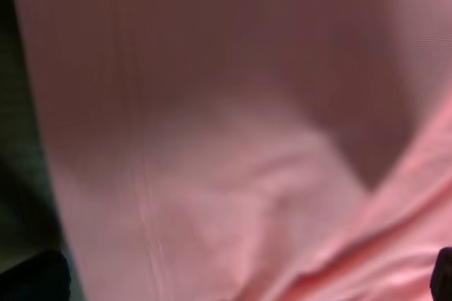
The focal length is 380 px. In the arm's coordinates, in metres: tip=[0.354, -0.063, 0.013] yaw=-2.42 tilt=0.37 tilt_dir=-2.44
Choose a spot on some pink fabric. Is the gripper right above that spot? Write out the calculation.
Pink fabric: at (323, 84)
Going straight down, the gripper lands at: (228, 244)
Offset right in the image: about 0.024 m
Offset up in the image: about 0.043 m
Image right, in the arm's axes = (cos(yaw), sin(yaw)) = (cos(-2.42), sin(-2.42)) = (-0.751, -0.661)
Image up, in the arm's axes = (-sin(yaw), cos(yaw)) = (0.661, -0.751)
Move = offset right * image right + offset up * image up = 0.024 * (-0.751, -0.661) + 0.043 * (0.661, -0.751) = (0.010, -0.048) m
New position = tip + move = (0.354, -0.063) + (0.010, -0.048) = (0.364, -0.111) m
Distance to move = sqrt(0.010^2 + (-0.048)^2) = 0.049 m
Lined up (within 0.02 m)? 0.049 >= 0.02, so no
